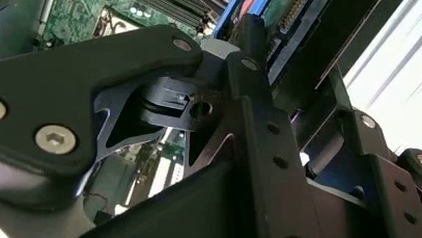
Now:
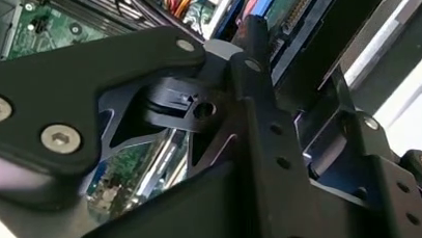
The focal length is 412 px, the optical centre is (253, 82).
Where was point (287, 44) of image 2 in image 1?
moved
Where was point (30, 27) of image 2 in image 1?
out of view
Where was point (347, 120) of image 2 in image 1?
on the gripper
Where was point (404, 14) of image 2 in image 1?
out of view
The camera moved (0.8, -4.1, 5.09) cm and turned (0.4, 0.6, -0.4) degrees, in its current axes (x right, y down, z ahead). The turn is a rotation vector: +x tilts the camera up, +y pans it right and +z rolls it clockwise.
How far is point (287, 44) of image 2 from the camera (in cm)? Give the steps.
Match in image 1: it moved, so can't triangulate
Depth by eye ≈ 13.6 cm
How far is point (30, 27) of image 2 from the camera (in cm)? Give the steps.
Match in image 1: out of view, so can't triangulate
Depth by eye ≈ 37.1 cm
